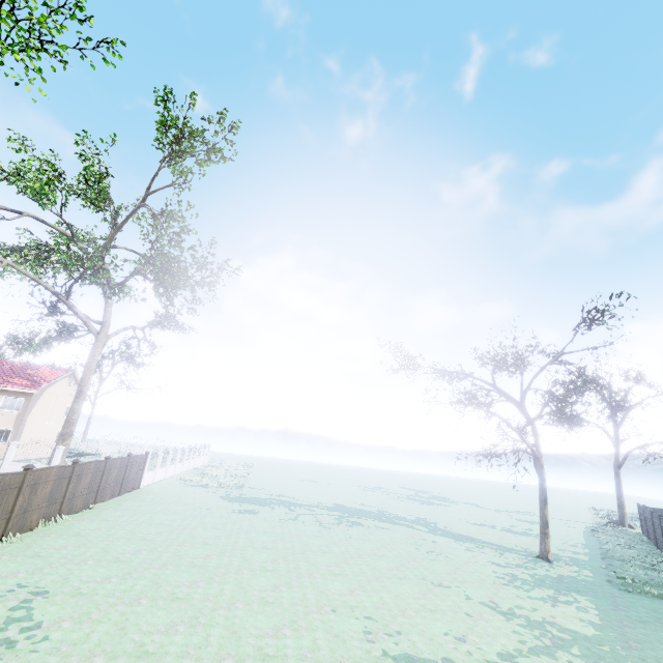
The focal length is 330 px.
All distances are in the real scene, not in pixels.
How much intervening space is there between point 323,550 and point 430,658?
7854 mm

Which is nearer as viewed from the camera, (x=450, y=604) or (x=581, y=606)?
(x=450, y=604)

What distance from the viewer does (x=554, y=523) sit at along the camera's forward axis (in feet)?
102

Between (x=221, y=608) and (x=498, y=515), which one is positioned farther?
(x=498, y=515)

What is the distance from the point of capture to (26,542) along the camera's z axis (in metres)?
12.1

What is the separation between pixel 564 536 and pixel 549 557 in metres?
9.90

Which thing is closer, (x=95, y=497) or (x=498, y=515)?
(x=95, y=497)

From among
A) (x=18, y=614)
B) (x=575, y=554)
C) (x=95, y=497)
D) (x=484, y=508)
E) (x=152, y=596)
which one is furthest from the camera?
(x=484, y=508)

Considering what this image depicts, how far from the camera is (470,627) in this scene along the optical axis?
958cm

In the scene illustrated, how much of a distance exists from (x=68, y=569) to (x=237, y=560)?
17.5 feet

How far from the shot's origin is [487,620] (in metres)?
10.1

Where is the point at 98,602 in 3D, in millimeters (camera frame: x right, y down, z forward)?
(-6095, 7099, 8688)

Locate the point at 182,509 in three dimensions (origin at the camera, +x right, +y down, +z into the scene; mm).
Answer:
(-8822, 10543, 19672)

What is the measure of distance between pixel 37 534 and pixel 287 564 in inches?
390

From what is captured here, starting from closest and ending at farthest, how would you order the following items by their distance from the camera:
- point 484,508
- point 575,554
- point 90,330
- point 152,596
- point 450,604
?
point 152,596, point 450,604, point 575,554, point 90,330, point 484,508

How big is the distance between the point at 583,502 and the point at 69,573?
237ft

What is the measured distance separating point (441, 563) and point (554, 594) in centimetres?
429

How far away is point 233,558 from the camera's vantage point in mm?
12781

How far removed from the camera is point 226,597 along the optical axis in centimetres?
972

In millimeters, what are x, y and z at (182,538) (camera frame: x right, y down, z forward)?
(-6502, 9040, 14500)

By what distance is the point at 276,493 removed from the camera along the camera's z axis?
29516 mm

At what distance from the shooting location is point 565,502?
173 ft

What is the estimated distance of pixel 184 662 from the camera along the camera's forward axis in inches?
269
